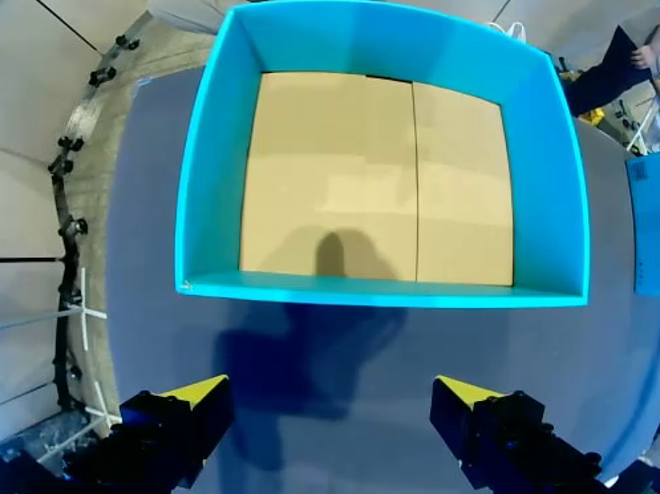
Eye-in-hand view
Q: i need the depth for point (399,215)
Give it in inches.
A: About 13.0 in.
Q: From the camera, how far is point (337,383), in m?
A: Estimated at 0.321 m.
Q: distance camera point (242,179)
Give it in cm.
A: The camera is 32.0 cm from point (242,179).
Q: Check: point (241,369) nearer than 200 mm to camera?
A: no
